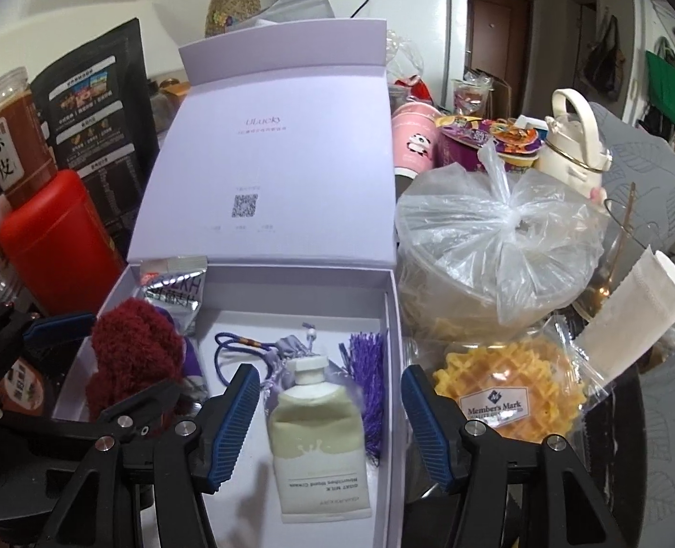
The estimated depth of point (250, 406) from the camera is 100 millimeters.
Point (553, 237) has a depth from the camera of 150 millimeters.
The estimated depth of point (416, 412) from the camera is 92 millimeters.
